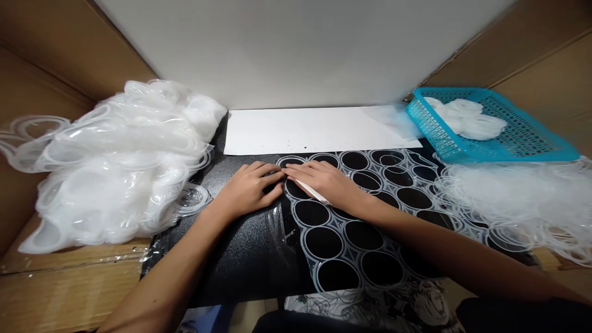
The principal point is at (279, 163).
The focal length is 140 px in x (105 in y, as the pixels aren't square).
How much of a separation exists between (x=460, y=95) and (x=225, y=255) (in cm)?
72.5

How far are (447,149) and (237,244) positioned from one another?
485 mm

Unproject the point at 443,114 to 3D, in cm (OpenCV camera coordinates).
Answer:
(40.9, -16.2, 35.9)

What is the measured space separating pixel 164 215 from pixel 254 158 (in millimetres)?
209

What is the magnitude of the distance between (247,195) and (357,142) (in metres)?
0.308

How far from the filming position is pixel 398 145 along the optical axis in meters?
0.354

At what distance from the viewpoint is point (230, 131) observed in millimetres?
362

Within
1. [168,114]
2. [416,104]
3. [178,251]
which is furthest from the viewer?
[416,104]

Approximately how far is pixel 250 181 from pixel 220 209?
0.070m

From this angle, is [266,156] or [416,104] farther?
[416,104]

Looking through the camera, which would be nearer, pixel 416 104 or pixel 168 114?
pixel 168 114

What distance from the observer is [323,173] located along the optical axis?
239 mm

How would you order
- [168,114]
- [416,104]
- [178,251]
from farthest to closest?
[416,104]
[168,114]
[178,251]

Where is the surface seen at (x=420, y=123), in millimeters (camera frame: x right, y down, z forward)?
(361, -135, 367)

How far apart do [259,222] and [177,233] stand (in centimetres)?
14.3

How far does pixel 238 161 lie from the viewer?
1.057 feet

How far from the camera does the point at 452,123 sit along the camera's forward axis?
1.158ft

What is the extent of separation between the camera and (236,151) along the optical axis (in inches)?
12.91

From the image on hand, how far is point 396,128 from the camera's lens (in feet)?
1.268

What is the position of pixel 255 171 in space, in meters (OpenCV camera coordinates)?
(-0.039, 0.019, 0.244)

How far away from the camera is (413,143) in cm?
36.1

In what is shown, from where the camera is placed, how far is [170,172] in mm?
253
